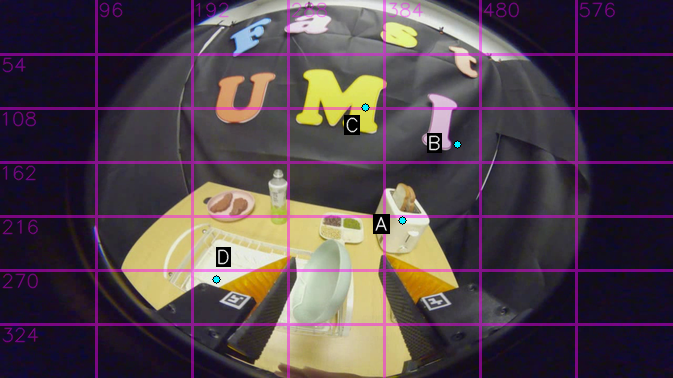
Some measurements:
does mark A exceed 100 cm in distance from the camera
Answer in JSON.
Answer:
{"result": false}
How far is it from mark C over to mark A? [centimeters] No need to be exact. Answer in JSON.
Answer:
{"result_cm": 52}
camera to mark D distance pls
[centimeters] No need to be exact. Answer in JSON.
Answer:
{"result_cm": 28}
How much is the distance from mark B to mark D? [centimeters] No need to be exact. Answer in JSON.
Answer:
{"result_cm": 111}
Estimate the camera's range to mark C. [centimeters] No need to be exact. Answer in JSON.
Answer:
{"result_cm": 61}
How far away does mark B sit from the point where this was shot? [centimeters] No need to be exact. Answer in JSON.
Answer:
{"result_cm": 65}
